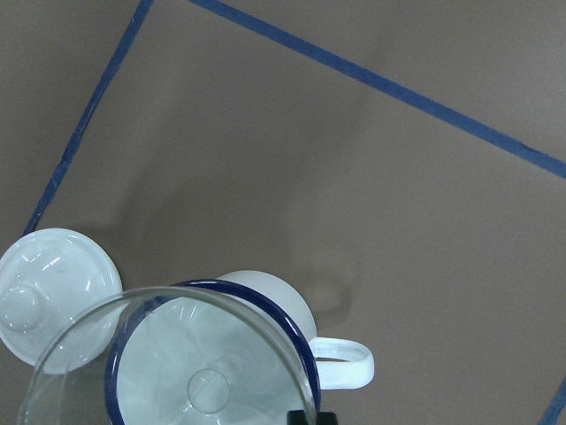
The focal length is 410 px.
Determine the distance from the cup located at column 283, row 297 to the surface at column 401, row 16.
Approx. 217 millimeters
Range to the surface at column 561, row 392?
Approx. 277 millimeters
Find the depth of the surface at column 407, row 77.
Approx. 294 millimeters
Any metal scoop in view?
No
